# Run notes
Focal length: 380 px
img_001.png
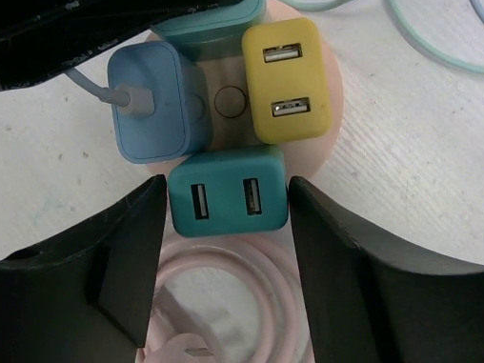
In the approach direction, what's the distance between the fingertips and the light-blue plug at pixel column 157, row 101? Something like 12 millimeters.
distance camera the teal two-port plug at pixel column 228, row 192 The teal two-port plug at pixel column 228, row 192 sits about 126 millimeters away.
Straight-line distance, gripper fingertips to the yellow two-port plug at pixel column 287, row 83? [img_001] It measures 49 millimeters.
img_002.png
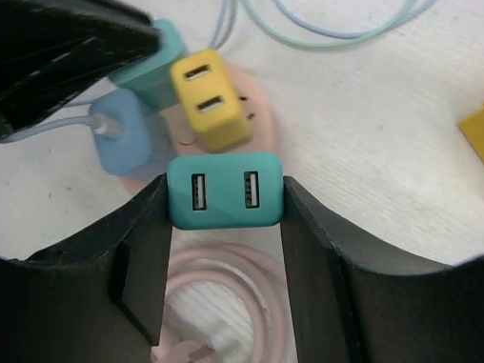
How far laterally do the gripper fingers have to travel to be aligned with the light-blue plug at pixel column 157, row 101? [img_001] Looks like 24 millimeters left.
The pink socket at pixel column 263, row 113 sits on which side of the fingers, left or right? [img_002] The pink socket at pixel column 263, row 113? right.
